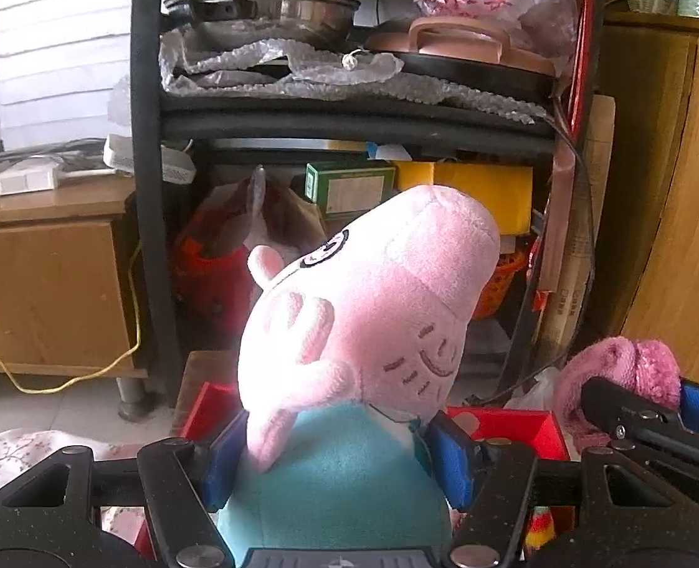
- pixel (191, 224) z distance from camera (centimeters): 65.1
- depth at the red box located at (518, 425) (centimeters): 34.1
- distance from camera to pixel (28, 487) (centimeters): 6.8
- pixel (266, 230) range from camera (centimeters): 70.3
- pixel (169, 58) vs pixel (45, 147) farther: pixel (45, 147)
